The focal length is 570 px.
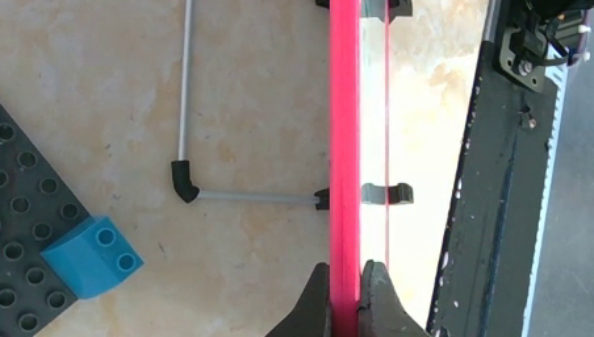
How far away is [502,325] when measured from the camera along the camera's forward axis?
49.5 centimetres

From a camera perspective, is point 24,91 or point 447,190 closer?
point 24,91

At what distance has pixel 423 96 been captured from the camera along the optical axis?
472mm

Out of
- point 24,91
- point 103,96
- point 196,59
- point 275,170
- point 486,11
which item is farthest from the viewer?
point 486,11

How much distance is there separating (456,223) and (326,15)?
20.4 centimetres

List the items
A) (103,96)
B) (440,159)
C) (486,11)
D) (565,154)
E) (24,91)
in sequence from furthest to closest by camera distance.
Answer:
1. (565,154)
2. (486,11)
3. (440,159)
4. (103,96)
5. (24,91)

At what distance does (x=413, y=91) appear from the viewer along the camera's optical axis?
46.6 cm

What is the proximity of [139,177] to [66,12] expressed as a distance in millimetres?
97

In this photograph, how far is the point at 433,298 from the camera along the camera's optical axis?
0.458m

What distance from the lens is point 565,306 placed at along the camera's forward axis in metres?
0.553

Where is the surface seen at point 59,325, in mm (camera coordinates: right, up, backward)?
(-125, -83, -307)

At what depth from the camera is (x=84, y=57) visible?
1.075 feet

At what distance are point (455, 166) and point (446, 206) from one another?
3.7 cm

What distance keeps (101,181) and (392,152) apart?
8.65 inches

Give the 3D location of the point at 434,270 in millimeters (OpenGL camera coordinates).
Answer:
(115, -85, -462)

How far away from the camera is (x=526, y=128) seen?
1.768 feet

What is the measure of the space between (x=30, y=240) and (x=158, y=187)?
0.246 ft

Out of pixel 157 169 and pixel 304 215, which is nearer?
pixel 157 169

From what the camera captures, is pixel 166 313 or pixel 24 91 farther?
pixel 166 313

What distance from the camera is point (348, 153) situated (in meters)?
0.110

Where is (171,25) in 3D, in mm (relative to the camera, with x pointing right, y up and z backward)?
(-75, 86, -357)

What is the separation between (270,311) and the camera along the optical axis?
37.5cm
